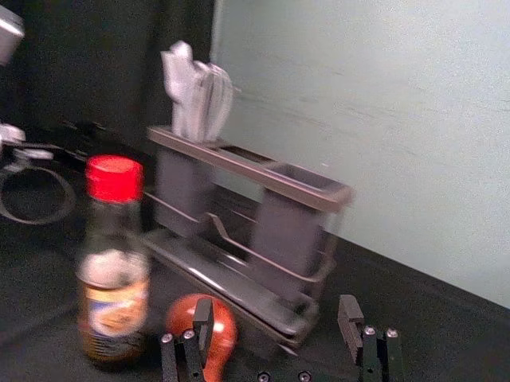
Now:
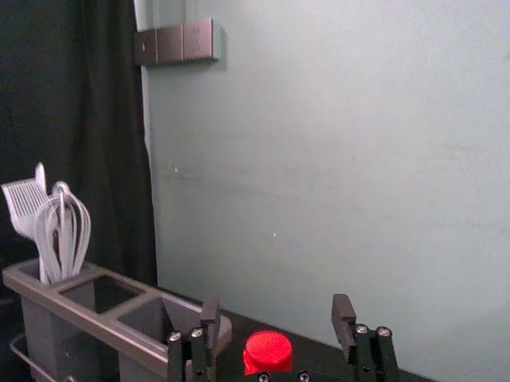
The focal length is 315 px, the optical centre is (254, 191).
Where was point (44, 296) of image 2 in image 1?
[198, 149]
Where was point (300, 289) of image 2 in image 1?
[337, 218]
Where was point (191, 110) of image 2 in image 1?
[265, 30]
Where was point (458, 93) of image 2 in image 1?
out of view
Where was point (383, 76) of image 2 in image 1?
[475, 22]
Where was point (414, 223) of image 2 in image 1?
[464, 172]
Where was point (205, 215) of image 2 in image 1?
[259, 137]
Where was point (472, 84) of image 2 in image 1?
out of view
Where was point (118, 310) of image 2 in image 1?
[265, 165]
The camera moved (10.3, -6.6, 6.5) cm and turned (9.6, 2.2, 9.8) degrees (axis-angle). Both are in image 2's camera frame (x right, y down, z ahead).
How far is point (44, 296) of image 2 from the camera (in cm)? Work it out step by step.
Same point in image 1: (198, 149)
Lens distortion: small
Corrected for the turn = (198, 149) rotated by (-9.6, -2.2, -9.8) degrees = (184, 213)
Shift in x = 184 − 44 = 140 px
Pixels from centre = 184 − 254 = -70 px
Depth = (focal length × move right − pixels from centre × move ahead) / shift = (315 × 10.3 − (-70) × 6.5) / 140 = (3244.5 − (-455)) / 140 = 3699.5 / 140 = 26.4 cm
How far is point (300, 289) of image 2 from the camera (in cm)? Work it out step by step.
Same point in image 1: (337, 218)
Lens distortion: small
Corrected for the turn = (337, 218) rotated by (-9.6, -2.2, -9.8) degrees = (334, 258)
Shift in x = 334 − 300 = 34 px
Pixels from centre = 334 − 254 = 80 px
Depth = (focal length × move right − pixels from centre × move ahead) / shift = (315 × 10.3 − 80 × 6.5) / 34 = (3244.5 − 520) / 34 = 2724.5 / 34 = 80.1 cm
